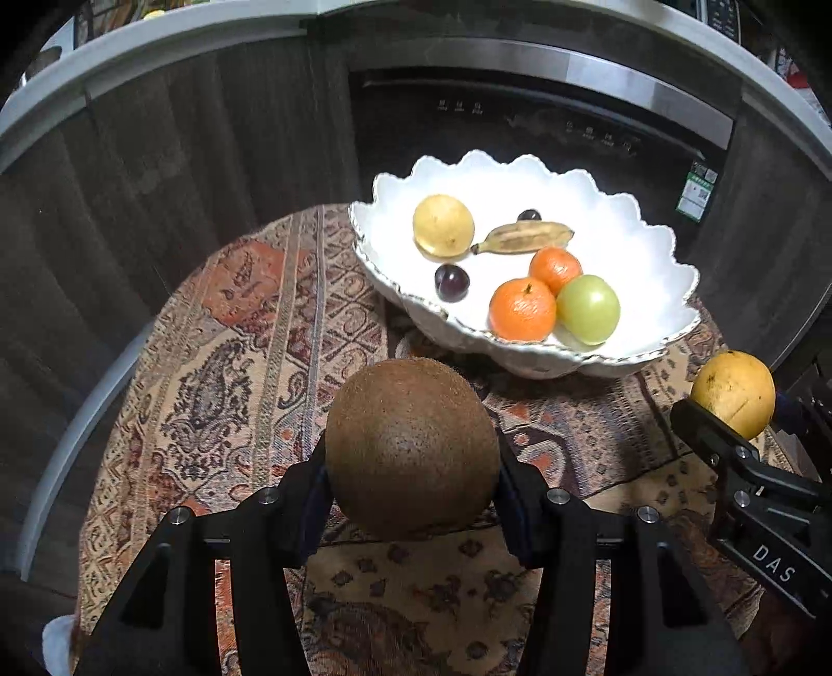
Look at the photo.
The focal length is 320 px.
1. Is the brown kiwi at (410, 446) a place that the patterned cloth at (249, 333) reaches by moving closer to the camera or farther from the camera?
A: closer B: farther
A
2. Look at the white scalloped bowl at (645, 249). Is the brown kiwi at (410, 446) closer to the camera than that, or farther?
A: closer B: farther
A
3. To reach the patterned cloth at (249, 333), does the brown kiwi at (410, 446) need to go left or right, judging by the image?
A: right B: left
B
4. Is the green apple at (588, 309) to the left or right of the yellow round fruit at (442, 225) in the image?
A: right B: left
A
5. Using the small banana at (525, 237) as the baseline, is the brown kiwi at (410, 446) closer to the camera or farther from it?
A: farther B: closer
B
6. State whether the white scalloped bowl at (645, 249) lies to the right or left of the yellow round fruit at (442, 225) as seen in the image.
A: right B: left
A
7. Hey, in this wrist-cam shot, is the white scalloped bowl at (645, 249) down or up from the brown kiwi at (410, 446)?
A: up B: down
A
